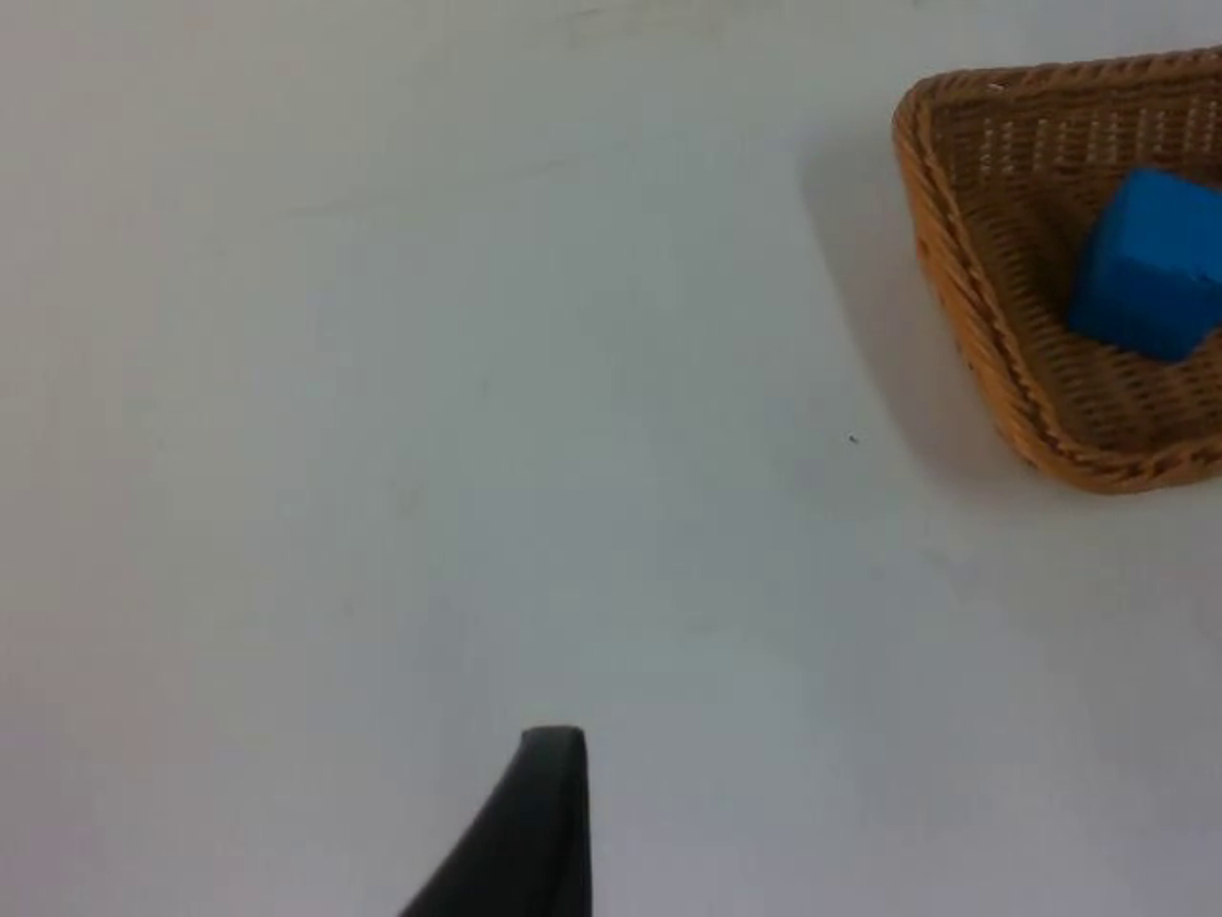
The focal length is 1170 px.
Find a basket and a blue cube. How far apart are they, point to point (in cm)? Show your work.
Basket: pixel (974, 287), depth ≈ 45.3 cm
Blue cube: pixel (1150, 264), depth ≈ 45.7 cm
Offset in the image plane ≈ 6.9 cm
Depth offset = 45.7 - 45.3 = 0.4 cm
Straight-line distance = sqrt(offset in the image plane^2 + depth offset^2) = sqrt(6.9^2 + 0.4^2) = 6.9 cm
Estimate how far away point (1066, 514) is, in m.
0.48
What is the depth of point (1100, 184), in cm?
54.2
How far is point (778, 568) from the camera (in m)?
0.46
